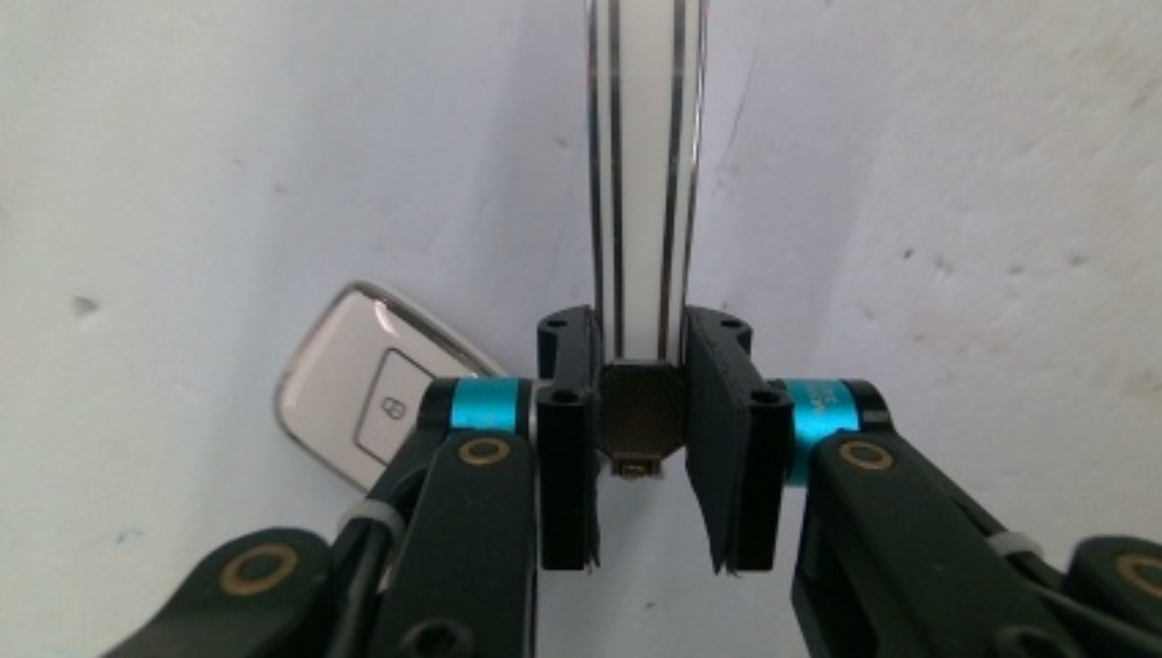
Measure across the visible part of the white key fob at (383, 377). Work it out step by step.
Real span ~ 3.8 cm
Edge pixels: (321, 459), (430, 318)
Span in the image = sqrt((430 - 321)**2 + (459 - 318)**2) = 178 px
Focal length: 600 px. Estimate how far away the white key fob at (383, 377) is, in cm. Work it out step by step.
Depth = focal length * real span / span in the image = 600 * 3.8 / 178 = 12.8 cm
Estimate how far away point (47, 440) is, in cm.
14.6
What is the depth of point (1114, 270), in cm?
13.3
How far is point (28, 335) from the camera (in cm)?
14.7
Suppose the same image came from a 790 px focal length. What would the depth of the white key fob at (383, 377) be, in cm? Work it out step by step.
Depth = focal length * real span / span in the image = 790 * 3.8 / 178 = 16.9 cm
